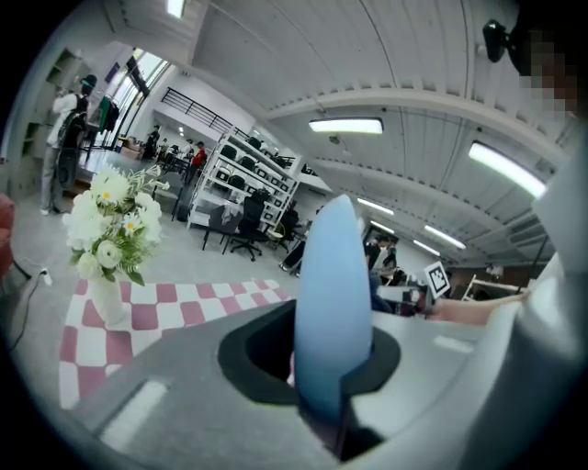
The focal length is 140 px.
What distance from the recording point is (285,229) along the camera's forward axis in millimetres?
3599

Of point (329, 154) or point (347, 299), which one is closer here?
point (347, 299)

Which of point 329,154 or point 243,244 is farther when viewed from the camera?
point 329,154

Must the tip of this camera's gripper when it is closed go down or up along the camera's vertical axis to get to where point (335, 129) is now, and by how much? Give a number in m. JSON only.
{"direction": "up", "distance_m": 1.614}

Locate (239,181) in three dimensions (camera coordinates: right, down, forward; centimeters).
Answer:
(-120.4, -102.4, 248.6)

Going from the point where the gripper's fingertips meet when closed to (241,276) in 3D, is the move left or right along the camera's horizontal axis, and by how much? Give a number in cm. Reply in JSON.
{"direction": "left", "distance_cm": 83.4}

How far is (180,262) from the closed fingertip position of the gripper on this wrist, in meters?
1.934

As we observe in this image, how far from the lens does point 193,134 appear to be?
12.921 feet

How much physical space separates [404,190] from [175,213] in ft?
16.549

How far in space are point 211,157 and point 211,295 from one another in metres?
2.789

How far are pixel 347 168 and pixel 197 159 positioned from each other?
4.334m

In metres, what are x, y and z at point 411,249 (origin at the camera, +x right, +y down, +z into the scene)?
(4.336, 0.624, 4.607)

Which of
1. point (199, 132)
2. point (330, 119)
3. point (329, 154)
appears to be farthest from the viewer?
point (199, 132)

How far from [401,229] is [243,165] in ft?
18.432

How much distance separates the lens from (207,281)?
136.3 centimetres

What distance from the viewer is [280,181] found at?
10.285ft

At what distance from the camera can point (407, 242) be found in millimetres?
4717

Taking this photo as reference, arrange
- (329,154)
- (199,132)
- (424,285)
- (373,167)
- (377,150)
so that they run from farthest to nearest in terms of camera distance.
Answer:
(199,132)
(329,154)
(373,167)
(377,150)
(424,285)

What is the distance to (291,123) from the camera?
2.646m

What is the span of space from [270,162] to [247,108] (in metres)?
1.298

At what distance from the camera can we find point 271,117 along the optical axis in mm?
2393

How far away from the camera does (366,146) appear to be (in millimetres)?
2342

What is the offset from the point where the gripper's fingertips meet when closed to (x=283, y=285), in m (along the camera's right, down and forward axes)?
(-0.293, 0.791, 2.062)

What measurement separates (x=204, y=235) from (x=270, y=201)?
1.658 m

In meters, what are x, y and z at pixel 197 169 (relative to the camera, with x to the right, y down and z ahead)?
(-3.051, -1.907, 3.338)

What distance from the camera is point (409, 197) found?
3062 millimetres

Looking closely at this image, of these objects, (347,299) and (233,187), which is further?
(233,187)
